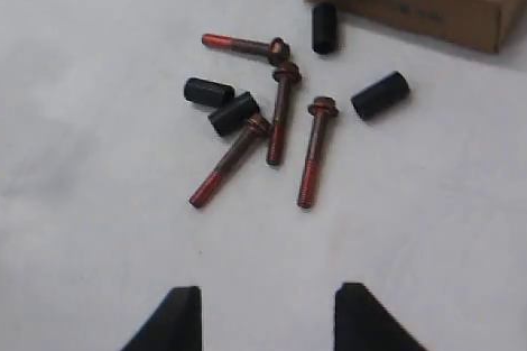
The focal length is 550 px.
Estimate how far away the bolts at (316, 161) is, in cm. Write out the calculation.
Real size ≈ 7.3 cm
Edge pixels: (311, 206), (324, 96)
Size in pixels = √((324 − 311)² + (206 − 96)²) = 111 px
Distance from the camera = focal length × real size / size in pixels = 550 × 7.3 / 111 = 36.2 cm
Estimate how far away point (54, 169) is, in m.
0.41
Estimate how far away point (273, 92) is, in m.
0.39
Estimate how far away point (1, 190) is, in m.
0.42
